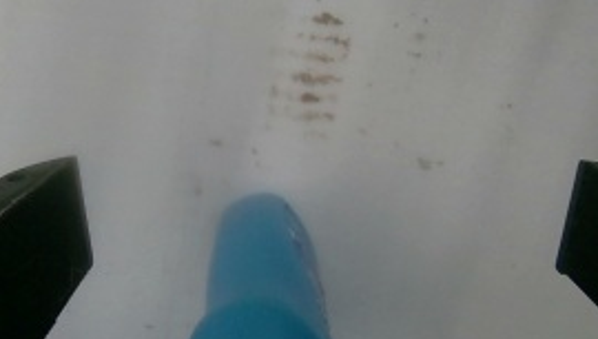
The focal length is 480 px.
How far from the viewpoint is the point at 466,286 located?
1.027 ft

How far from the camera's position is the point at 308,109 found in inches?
11.09

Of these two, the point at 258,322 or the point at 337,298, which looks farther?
the point at 337,298

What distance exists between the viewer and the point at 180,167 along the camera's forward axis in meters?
0.282

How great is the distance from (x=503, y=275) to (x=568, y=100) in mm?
115

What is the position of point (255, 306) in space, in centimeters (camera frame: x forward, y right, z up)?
(15.1, -1.4, -4.3)

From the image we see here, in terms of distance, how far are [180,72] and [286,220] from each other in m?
0.104

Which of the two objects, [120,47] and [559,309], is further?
[559,309]

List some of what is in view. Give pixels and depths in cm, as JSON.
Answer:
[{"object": "bottle", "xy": [271, 333], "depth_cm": 14.2}]

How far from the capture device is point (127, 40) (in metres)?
0.264

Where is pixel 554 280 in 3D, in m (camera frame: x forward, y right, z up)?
(0.318, 0.164, -0.071)

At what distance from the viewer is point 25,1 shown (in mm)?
255

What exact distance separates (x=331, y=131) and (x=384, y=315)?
0.407 ft

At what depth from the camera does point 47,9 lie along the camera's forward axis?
0.257 metres

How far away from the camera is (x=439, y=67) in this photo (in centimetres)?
28.3

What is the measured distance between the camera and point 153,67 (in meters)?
0.269

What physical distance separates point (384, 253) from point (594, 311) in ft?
0.486
